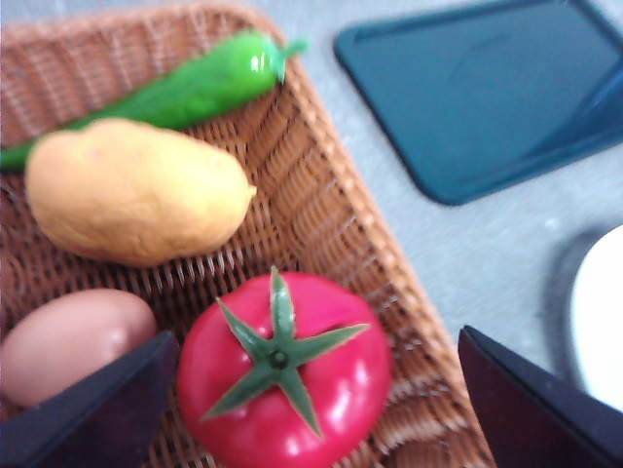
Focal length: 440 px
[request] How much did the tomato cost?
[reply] Can't tell from the photo.
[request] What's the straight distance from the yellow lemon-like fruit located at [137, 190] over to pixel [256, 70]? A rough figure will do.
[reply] 8 centimeters
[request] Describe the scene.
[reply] A brown woven basket holds a red tomato, a yellow lemon-like fruit, a green pepper and a pinkish egg-shaped item. Beside it on a grey surface are a dark, flat tray-like object and part of a white object. Two dark gripper fingers show at the bottom.
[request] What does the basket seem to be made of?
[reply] Woven wicker or a similar material.
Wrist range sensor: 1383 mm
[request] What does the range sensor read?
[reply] The wrist range sensor reads 1383 mm.
